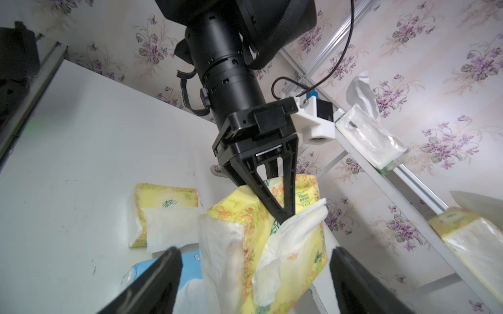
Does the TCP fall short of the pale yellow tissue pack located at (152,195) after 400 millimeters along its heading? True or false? False.
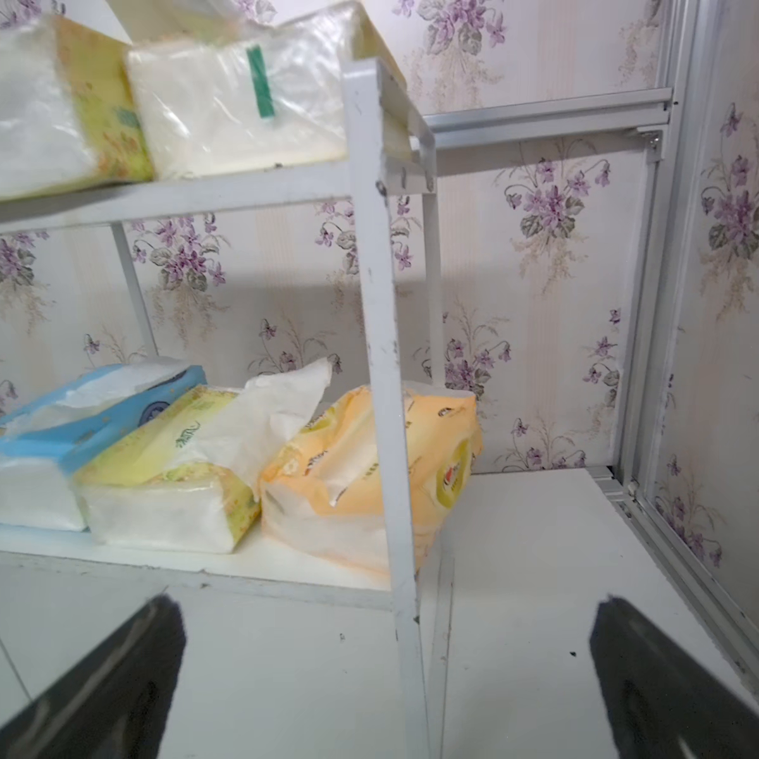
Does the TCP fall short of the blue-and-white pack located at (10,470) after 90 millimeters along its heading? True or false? True.
